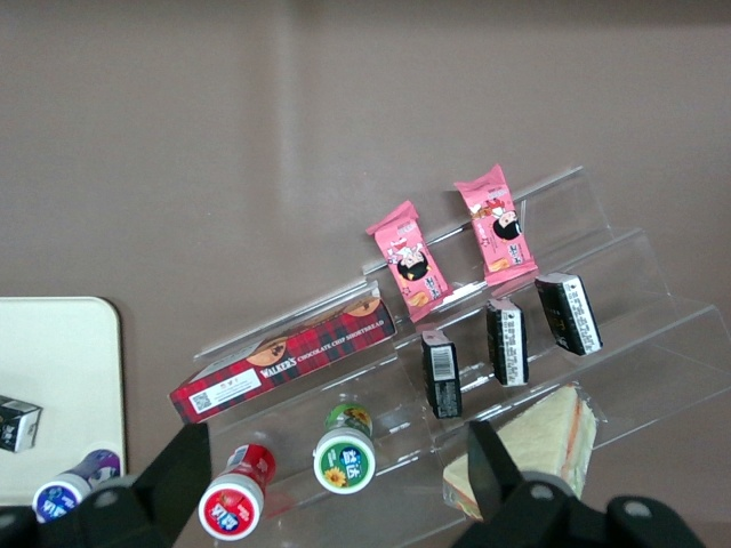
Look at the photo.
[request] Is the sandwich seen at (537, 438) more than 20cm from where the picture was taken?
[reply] Yes
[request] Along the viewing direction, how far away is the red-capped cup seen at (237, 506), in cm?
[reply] 39cm
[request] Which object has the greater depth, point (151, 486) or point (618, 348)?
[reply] Point (618, 348)
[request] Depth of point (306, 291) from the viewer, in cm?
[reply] 55cm
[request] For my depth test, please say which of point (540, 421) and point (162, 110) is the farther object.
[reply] Point (162, 110)
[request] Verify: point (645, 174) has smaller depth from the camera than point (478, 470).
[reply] No
